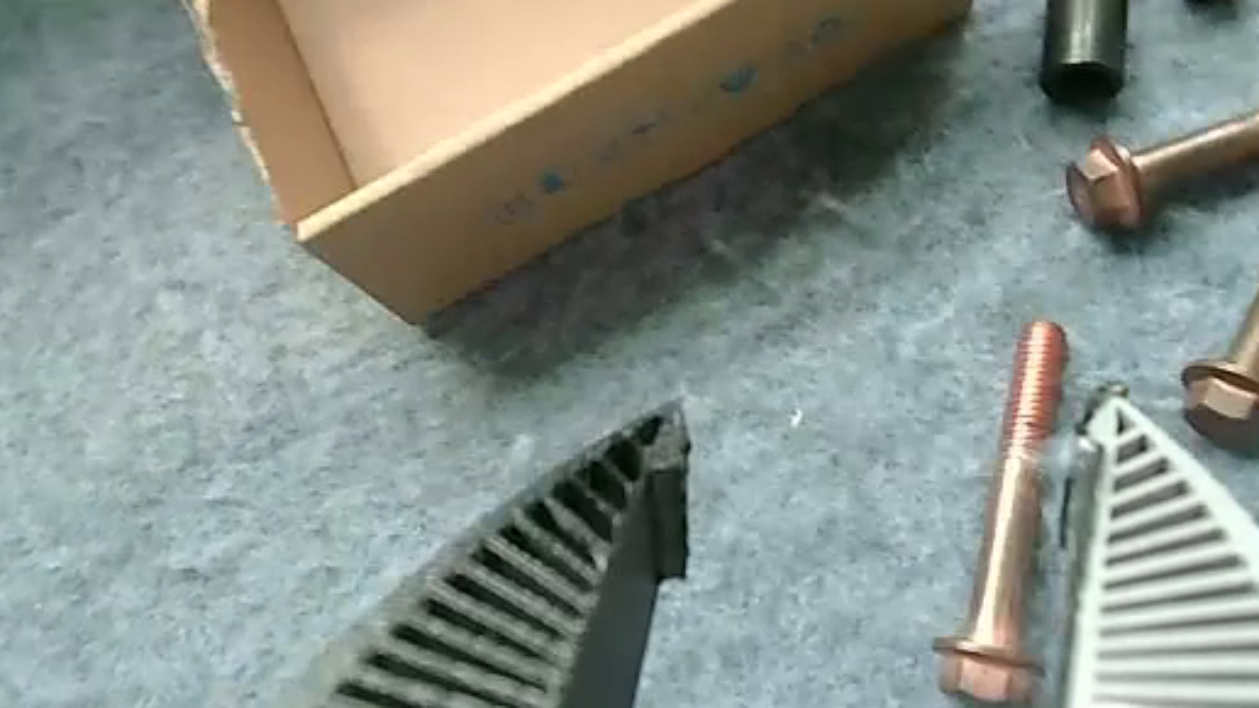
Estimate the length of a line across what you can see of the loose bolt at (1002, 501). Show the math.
Real size ≈ 7.0 cm
Edges: (982, 701), (1019, 341)
Size in the image = √((1019 − 982)² + (701 − 341)²) = 362 px
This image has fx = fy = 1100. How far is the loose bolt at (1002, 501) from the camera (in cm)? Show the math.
Distance from the camera = focal length × real size / size in the image = 1100 × 7.0 / 362 = 21.3 cm
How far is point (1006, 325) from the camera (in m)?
0.233
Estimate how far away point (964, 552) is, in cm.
21.7
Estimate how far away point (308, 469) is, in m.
0.249
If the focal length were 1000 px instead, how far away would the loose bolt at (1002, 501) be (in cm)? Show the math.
Distance from the camera = focal length × real size / size in the image = 1000 × 7.0 / 362 = 19.3 cm
